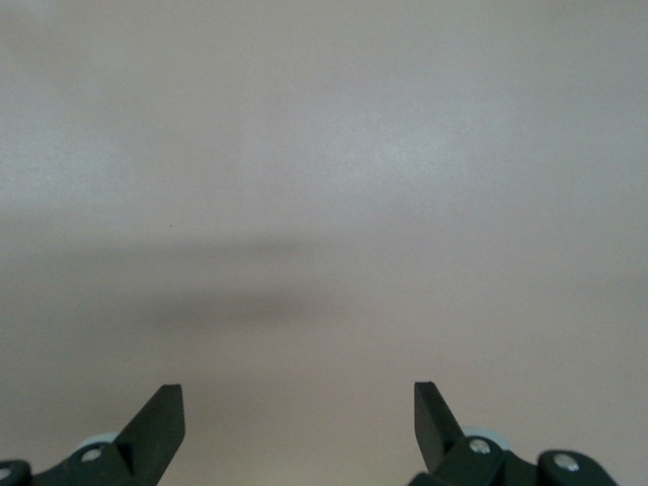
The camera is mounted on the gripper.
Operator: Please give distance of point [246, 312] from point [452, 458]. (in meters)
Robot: 0.526
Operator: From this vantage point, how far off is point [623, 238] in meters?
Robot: 0.580
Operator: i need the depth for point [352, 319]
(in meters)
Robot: 0.603
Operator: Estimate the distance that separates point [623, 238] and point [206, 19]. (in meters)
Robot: 0.685
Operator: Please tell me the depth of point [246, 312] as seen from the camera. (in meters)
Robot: 0.603
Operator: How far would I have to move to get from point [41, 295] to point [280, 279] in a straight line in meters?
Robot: 0.375
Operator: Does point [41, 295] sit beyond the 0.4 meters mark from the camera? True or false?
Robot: true
